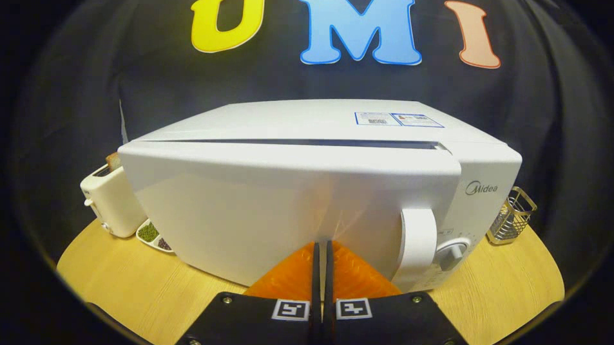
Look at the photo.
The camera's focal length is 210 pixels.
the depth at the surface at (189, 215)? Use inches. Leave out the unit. 6.9
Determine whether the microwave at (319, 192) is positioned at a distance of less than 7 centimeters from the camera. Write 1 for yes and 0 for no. 0
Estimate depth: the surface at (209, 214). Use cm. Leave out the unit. 16.2
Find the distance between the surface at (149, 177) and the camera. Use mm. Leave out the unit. 163
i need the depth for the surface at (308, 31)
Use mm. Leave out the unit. 453
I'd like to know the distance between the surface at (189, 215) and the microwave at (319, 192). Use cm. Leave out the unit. 13.5
